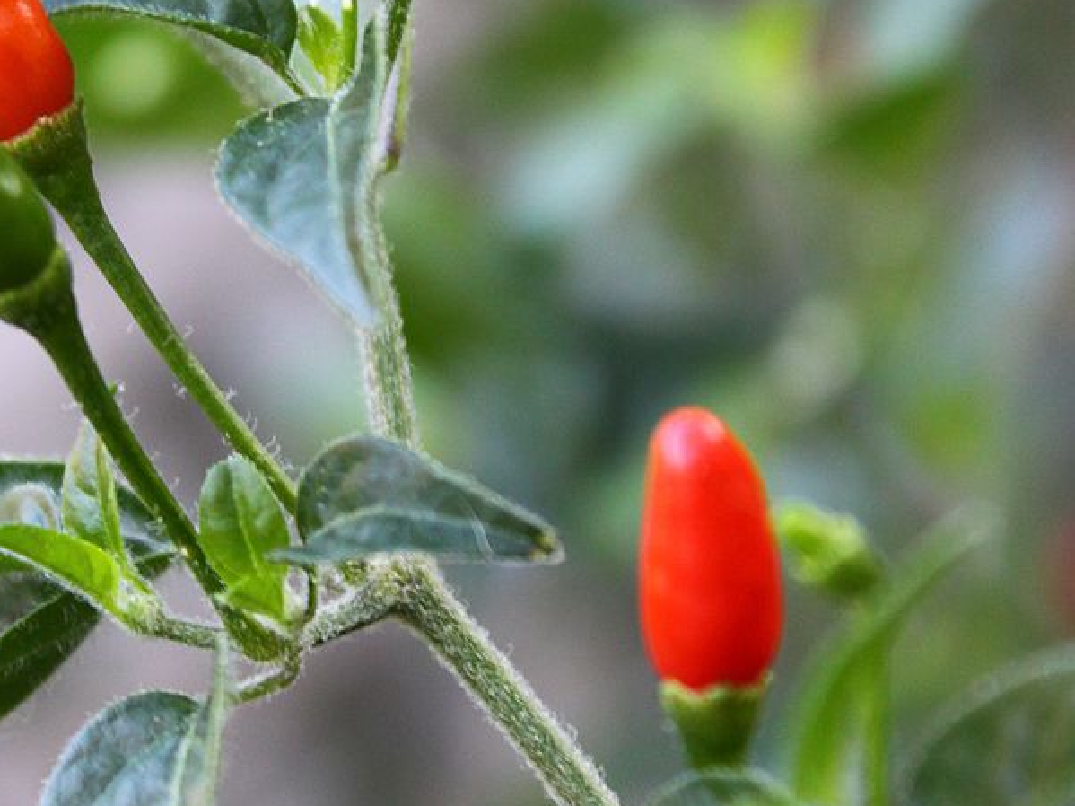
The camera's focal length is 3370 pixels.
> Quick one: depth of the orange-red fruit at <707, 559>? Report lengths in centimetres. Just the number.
16.9
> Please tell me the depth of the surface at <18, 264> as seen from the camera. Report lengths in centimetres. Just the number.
16.8
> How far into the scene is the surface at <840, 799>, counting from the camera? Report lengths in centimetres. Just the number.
15.4
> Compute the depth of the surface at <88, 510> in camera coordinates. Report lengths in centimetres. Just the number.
17.6
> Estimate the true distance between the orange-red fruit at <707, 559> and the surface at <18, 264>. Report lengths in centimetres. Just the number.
3.8
